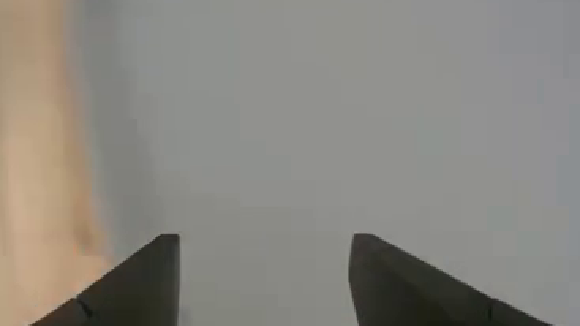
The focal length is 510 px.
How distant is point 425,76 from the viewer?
292 mm

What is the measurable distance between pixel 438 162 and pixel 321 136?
0.063 meters

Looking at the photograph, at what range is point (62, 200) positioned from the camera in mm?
297

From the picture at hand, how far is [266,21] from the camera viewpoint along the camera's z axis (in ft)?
0.985

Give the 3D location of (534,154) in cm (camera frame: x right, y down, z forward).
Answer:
(12.5, -0.4, 28.5)

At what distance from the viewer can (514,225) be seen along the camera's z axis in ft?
0.924

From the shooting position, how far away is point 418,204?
11.22 inches

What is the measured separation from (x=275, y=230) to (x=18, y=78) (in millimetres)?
190

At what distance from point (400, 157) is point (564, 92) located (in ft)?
0.293

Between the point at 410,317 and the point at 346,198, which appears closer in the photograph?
the point at 410,317

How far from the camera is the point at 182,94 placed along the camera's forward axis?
0.977 ft

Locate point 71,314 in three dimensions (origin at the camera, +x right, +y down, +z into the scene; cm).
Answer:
(-2.9, 2.0, 6.5)

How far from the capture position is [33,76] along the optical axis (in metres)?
0.307

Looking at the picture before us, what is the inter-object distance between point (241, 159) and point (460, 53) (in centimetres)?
13.3

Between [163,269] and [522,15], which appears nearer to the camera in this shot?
[163,269]

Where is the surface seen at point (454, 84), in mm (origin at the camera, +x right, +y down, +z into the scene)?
(87, -42, 291)

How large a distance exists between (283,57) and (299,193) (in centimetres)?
7.8

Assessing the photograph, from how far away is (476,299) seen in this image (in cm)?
7.9

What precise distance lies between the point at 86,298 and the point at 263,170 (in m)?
0.221

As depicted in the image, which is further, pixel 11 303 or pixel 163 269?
pixel 11 303

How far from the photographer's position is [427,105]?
0.291 meters
